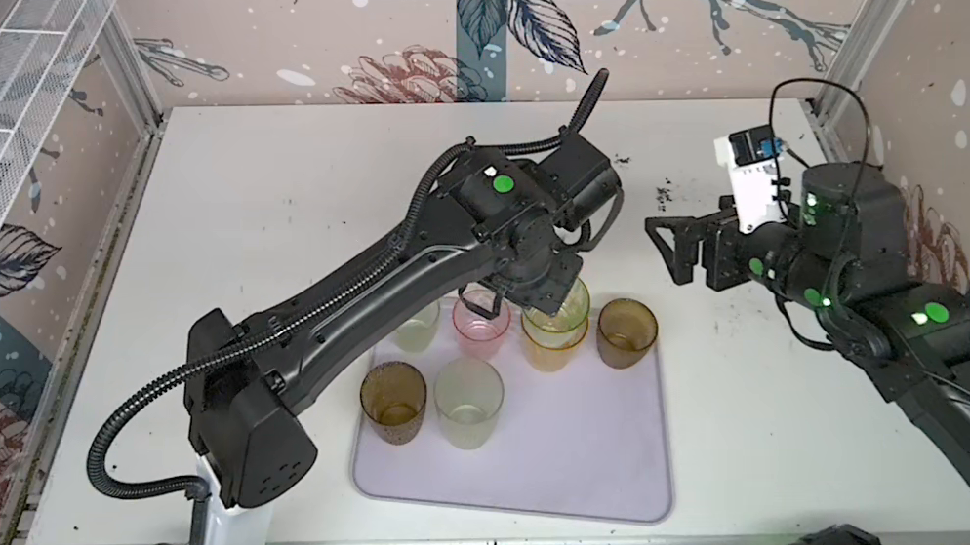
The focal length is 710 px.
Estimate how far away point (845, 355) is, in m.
0.522
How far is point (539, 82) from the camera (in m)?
1.234
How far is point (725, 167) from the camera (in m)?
0.647
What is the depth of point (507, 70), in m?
1.217
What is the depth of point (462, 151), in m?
0.562
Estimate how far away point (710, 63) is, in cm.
121.2
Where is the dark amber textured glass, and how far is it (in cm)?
(627, 329), 91.8 cm
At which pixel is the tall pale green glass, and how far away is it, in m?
(467, 389), 0.814 m
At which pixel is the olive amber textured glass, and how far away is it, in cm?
(394, 400), 87.5 cm
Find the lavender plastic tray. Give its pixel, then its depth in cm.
(584, 440), 86.5 cm
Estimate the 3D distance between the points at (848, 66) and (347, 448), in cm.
98.8
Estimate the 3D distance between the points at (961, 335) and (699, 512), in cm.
42.6
